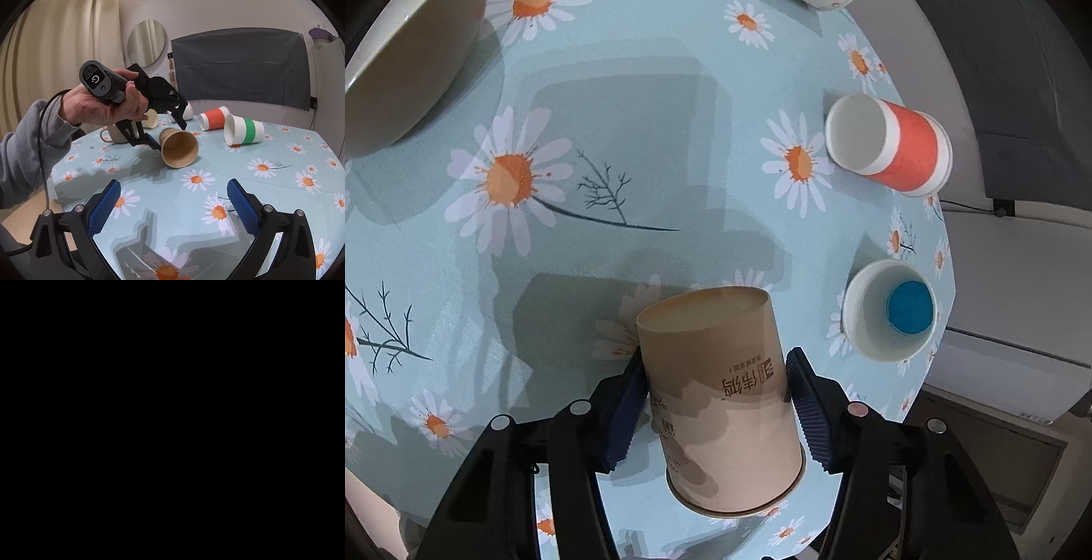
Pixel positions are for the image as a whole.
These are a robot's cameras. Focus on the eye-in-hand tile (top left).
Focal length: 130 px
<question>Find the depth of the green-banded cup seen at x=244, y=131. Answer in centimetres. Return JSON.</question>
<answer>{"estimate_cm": 26.3}</answer>
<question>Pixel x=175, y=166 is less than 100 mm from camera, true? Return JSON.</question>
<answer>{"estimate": false}</answer>
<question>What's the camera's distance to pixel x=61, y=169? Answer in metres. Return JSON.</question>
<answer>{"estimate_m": 0.283}</answer>
